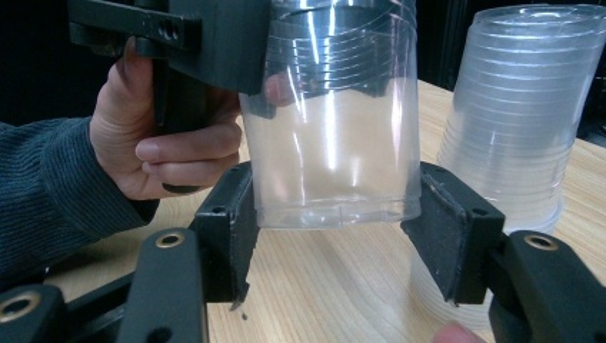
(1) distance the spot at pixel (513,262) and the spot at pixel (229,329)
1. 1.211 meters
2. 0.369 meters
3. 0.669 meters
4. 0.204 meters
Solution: 4
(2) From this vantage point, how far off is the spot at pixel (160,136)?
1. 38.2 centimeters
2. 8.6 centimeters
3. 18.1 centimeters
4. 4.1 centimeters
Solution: 3
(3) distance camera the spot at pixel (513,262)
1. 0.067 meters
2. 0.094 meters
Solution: 1
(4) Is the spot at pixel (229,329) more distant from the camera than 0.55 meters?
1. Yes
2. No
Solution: 2
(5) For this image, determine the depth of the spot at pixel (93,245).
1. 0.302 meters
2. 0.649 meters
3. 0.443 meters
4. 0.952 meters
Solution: 1
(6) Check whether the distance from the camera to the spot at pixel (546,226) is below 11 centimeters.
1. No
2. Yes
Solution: 1
